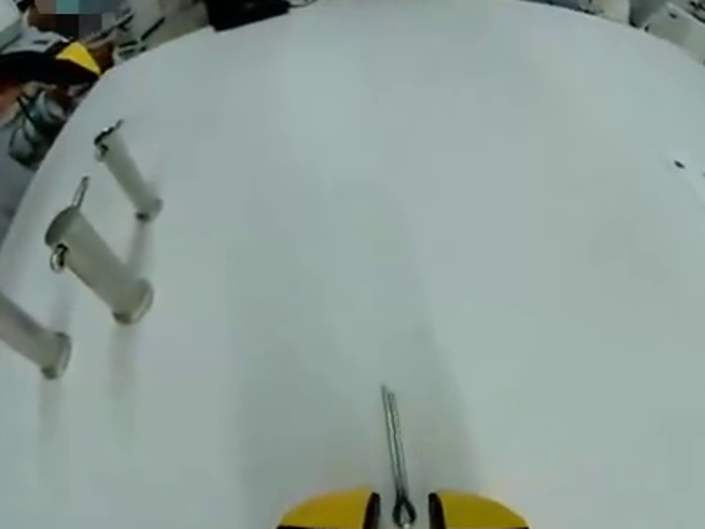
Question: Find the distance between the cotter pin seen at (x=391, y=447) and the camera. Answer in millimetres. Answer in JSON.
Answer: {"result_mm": 121}

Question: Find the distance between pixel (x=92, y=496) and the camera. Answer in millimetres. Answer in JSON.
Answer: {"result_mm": 113}

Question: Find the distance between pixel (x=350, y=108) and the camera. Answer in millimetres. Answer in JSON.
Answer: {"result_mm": 251}

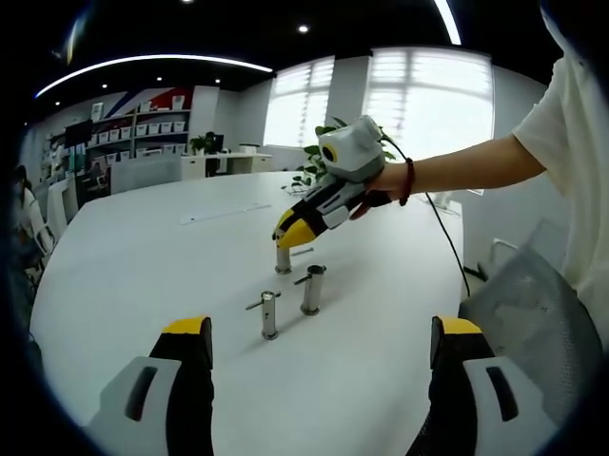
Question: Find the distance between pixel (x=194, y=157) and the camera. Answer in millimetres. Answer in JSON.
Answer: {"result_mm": 2353}

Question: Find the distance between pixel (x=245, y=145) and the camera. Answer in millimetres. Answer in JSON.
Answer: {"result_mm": 3536}

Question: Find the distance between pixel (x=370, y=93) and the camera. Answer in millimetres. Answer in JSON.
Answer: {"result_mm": 2230}

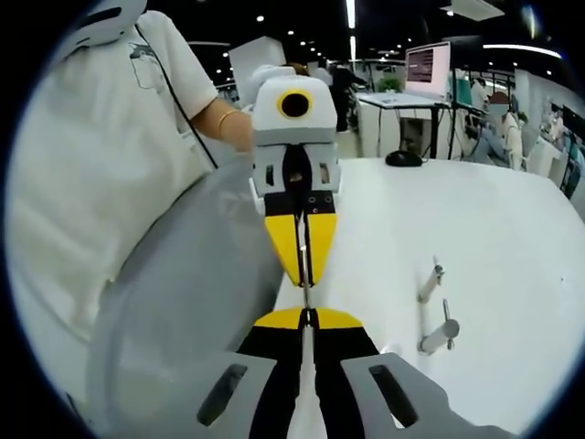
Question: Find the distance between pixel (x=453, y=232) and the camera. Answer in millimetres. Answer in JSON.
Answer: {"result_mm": 264}

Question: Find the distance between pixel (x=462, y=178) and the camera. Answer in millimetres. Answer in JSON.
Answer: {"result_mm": 379}

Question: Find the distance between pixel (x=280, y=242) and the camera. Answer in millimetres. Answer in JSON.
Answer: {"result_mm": 120}

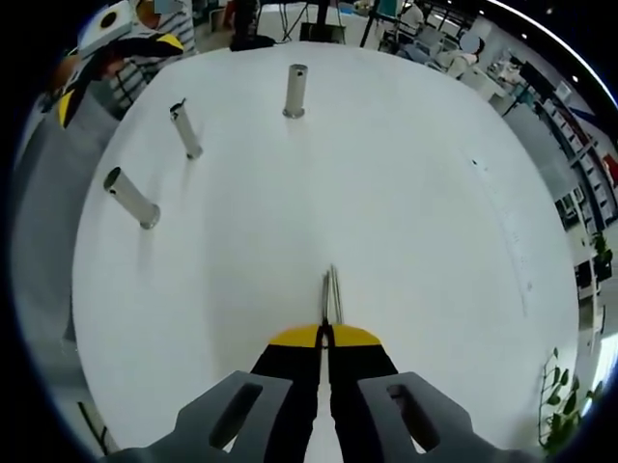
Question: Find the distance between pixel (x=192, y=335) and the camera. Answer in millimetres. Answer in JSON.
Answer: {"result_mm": 116}

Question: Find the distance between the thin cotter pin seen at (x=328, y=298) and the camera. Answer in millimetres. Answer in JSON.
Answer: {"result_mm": 143}

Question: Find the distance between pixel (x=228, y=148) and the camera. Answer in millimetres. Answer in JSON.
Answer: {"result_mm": 181}

